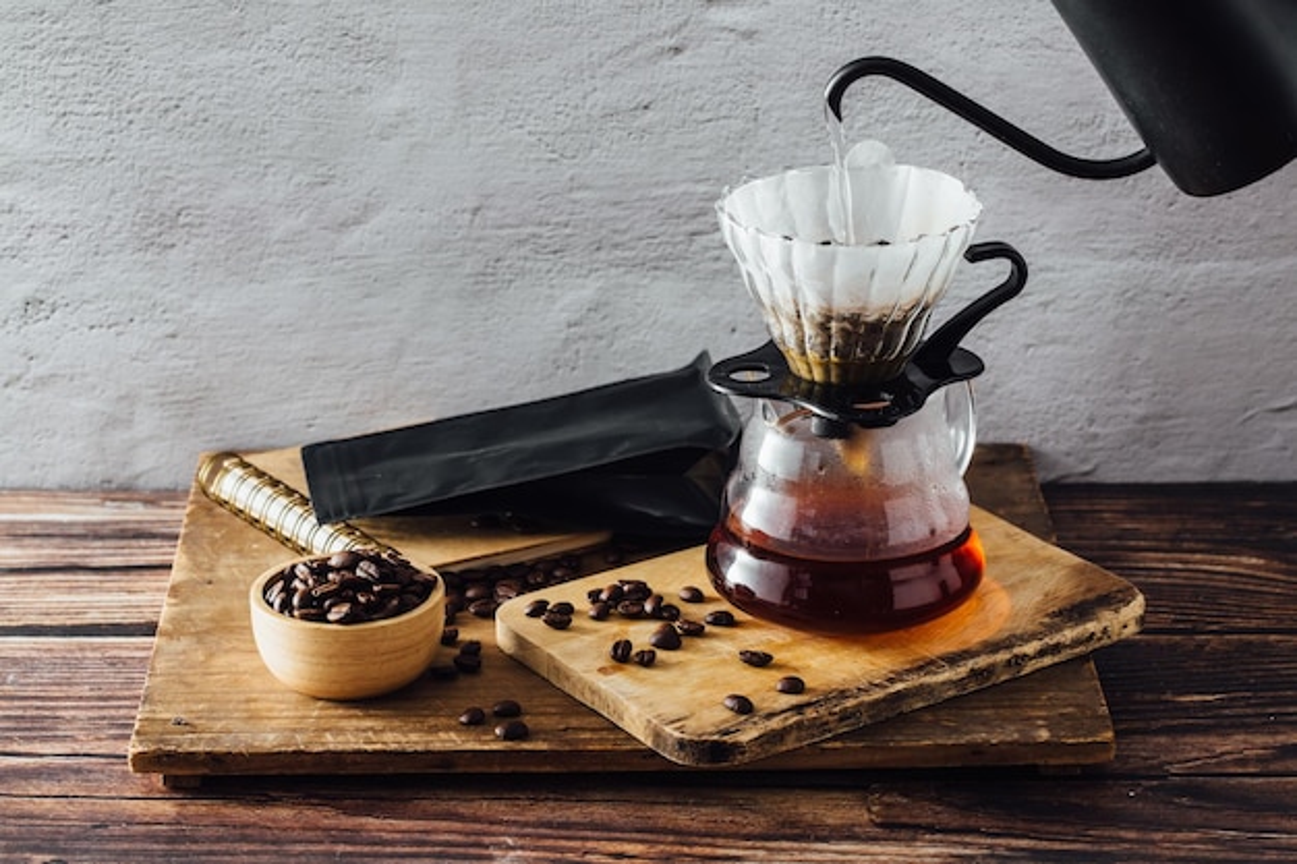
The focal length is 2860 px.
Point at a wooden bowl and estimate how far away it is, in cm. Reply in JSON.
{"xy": [347, 645], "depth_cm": 130.8}
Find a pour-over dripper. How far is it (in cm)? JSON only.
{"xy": [848, 260], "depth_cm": 129.0}
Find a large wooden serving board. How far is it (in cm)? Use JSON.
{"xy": [568, 736], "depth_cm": 129.6}
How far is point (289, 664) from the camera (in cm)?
132.0
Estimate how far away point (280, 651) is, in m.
1.320
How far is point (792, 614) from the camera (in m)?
1.357
